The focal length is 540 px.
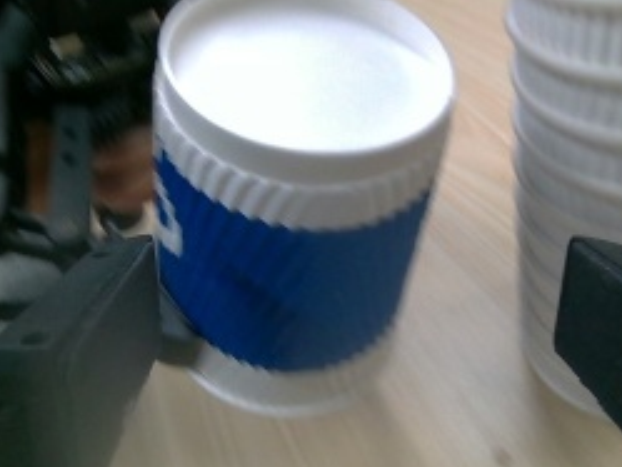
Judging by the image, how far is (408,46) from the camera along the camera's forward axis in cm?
11.8

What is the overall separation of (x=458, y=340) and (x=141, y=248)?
0.170 meters

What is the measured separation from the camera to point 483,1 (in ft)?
1.437

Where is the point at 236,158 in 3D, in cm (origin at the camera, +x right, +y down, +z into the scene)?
(-1.3, -1.3, 9.4)

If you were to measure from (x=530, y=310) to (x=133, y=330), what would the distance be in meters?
0.146

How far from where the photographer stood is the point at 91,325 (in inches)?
2.77

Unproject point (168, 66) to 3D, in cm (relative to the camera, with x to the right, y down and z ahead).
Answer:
(-2.6, -3.0, 9.8)

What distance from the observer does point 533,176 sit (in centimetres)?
14.6

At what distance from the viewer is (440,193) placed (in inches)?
11.65

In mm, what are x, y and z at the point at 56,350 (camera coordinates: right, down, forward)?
(-30, 14, 64)

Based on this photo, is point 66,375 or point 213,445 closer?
point 66,375

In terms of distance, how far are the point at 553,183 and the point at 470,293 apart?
114 millimetres

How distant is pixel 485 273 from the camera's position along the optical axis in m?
0.250

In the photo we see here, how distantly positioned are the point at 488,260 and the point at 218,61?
188 millimetres

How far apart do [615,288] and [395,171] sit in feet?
0.131

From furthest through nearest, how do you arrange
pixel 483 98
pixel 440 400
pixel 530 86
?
pixel 483 98 > pixel 440 400 > pixel 530 86

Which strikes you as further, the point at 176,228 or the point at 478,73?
the point at 478,73

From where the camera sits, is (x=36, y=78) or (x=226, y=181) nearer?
(x=226, y=181)

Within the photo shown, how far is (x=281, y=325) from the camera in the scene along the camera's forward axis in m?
0.120

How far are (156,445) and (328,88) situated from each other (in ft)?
0.621

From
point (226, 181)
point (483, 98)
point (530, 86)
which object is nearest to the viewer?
point (226, 181)

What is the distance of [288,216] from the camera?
0.098 meters

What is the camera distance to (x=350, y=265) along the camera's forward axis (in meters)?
0.110
